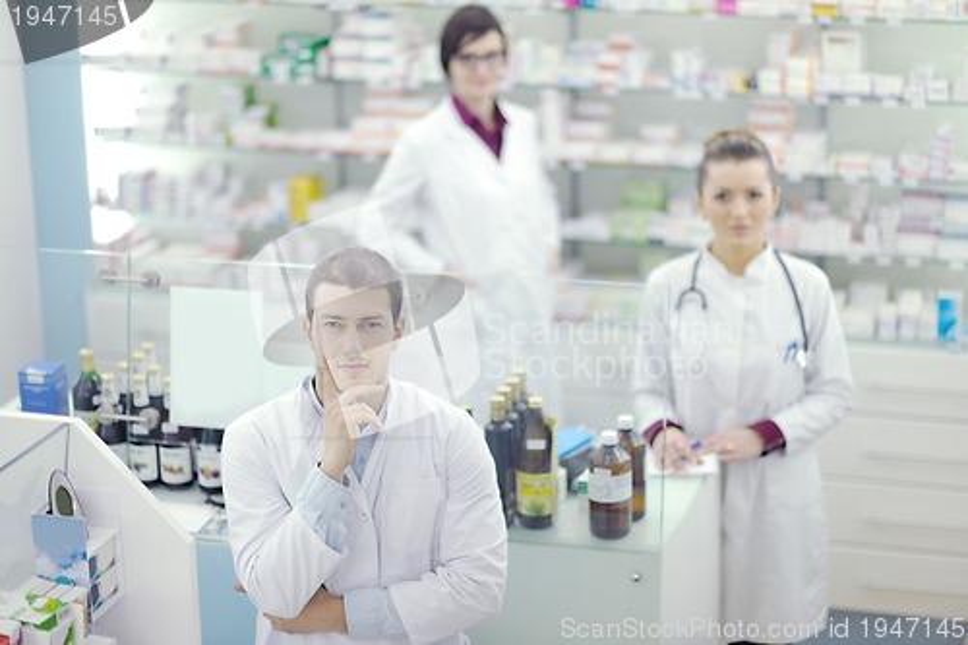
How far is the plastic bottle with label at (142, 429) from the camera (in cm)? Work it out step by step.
Edges: (145, 374), (143, 483)
Real span ≈ 27.7 cm
Span in pixels = √((145 − 143)² + (483 − 374)²) = 109 px
Focal length ≈ 1630 px
Distance = focal length × real span / span in pixels = 1630 × 27.7 / 109 = 414.2 cm
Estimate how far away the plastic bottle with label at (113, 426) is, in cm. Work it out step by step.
Edges: (109, 372), (117, 456)
Real span ≈ 21.5 cm
Span in pixels = √((117 − 109)² + (456 − 372)²) = 84 px
Distance = focal length × real span / span in pixels = 1630 × 21.5 / 84 = 417.2 cm
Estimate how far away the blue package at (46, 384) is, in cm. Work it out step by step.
Edges: (43, 360), (43, 414)
Real span ≈ 13.8 cm
Span in pixels = 414 − 360 = 54 px
Distance = focal length × real span / span in pixels = 1630 × 13.8 / 54 = 416.6 cm
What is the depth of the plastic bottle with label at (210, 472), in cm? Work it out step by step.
Edges: (209, 428), (209, 503)
Real span ≈ 18.6 cm
Span in pixels = 503 − 428 = 75 px
Distance = focal length × real span / span in pixels = 1630 × 18.6 / 75 = 404.2 cm
